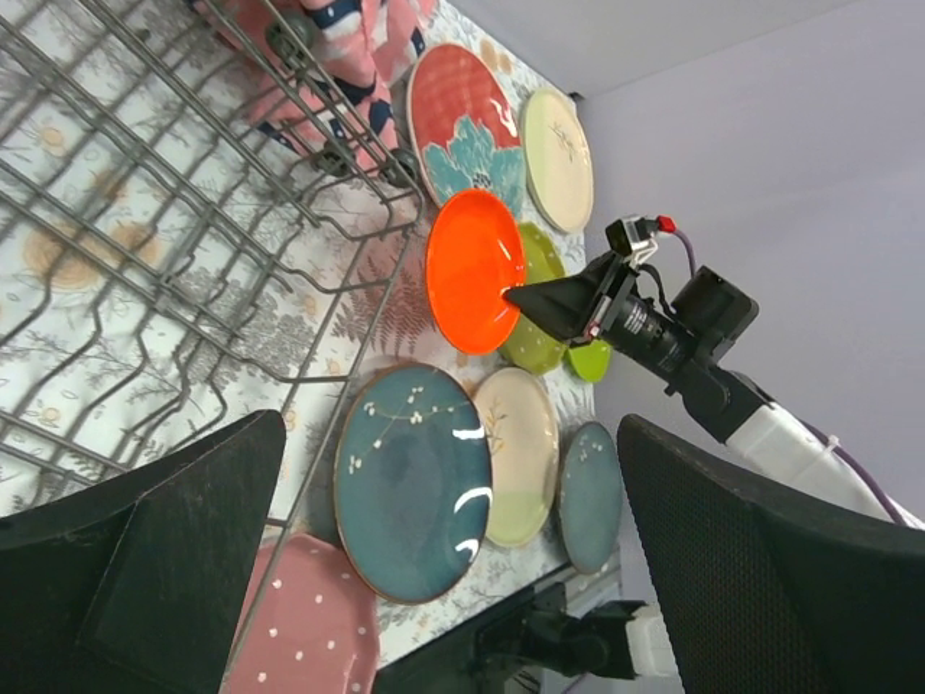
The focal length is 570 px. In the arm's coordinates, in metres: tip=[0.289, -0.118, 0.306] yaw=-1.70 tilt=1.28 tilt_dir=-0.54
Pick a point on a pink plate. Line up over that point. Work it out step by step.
Pink plate: pixel (312, 639)
Where the gripper would land: (47, 440)
Gap right in the picture ≈ 0.195 m
Gap up in the picture ≈ -0.147 m
Picture right, in the arm's axes = (cos(yaw), sin(yaw)) = (cos(-1.70), sin(-1.70)) = (-0.129, -0.992)
Picture up, in the arm's axes = (-sin(yaw), cos(yaw)) = (0.992, -0.129)
Move = gap right * picture right + gap up * picture up = 0.195 * (-0.129, -0.992) + (-0.147) * (0.992, -0.129) = (-0.171, -0.174) m
New position = tip + move = (0.289, -0.118) + (-0.171, -0.174) = (0.118, -0.292) m
Length of the move = sqrt((-0.171)^2 + (-0.174)^2) = 0.244 m
Already lined up (within 0.02 m)? 0.244 >= 0.02, so no
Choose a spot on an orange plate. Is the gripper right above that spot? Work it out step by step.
Orange plate: pixel (477, 263)
Where the gripper would land: (47, 440)
Gap right in the picture ≈ 0.305 m
Gap up in the picture ≈ 0.174 m
Picture right, in the arm's axes = (cos(yaw), sin(yaw)) = (cos(-1.70), sin(-1.70)) = (-0.129, -0.992)
Picture up, in the arm's axes = (-sin(yaw), cos(yaw)) = (0.992, -0.129)
Move = gap right * picture right + gap up * picture up = 0.305 * (-0.129, -0.992) + 0.174 * (0.992, -0.129) = (0.133, -0.325) m
New position = tip + move = (0.289, -0.118) + (0.133, -0.325) = (0.422, -0.443) m
Length of the move = sqrt(0.133^2 + (-0.325)^2) = 0.351 m
Lined up (within 0.02 m)? 0.351 >= 0.02, so no
